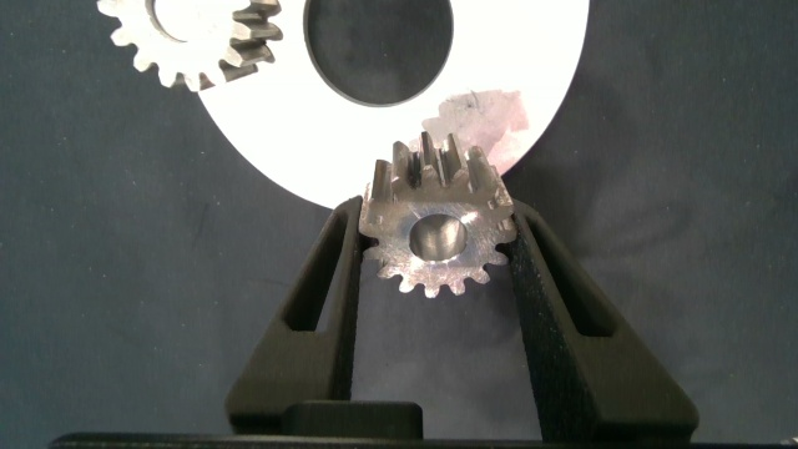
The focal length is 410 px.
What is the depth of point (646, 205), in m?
0.170
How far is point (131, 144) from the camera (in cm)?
16.1
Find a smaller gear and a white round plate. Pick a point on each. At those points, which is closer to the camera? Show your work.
Smaller gear: pixel (435, 237), depth ≈ 11.2 cm
White round plate: pixel (524, 112), depth ≈ 14.6 cm
Depths: 11.2 < 14.6
Closer to the camera: smaller gear
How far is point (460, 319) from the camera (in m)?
0.199
